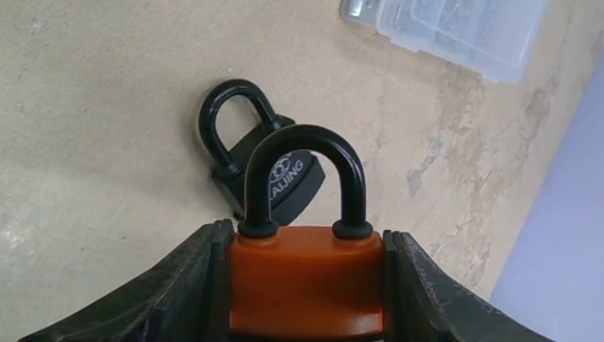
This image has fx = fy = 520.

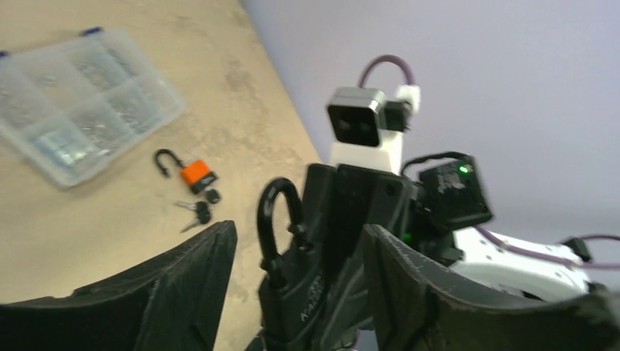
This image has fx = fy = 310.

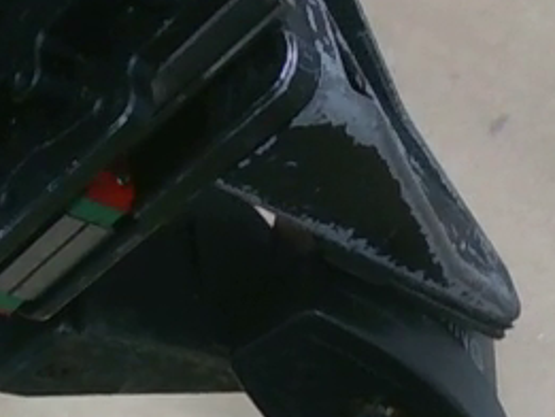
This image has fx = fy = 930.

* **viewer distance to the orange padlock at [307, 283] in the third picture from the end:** 14 cm
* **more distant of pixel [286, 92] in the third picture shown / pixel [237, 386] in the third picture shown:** pixel [237, 386] in the third picture shown
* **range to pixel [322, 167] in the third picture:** 12 cm
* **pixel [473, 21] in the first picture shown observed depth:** 34 cm
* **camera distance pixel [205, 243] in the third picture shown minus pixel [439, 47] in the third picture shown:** -22 cm
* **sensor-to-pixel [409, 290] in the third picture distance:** 15 cm
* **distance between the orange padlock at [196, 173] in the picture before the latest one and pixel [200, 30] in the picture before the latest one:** 32 cm
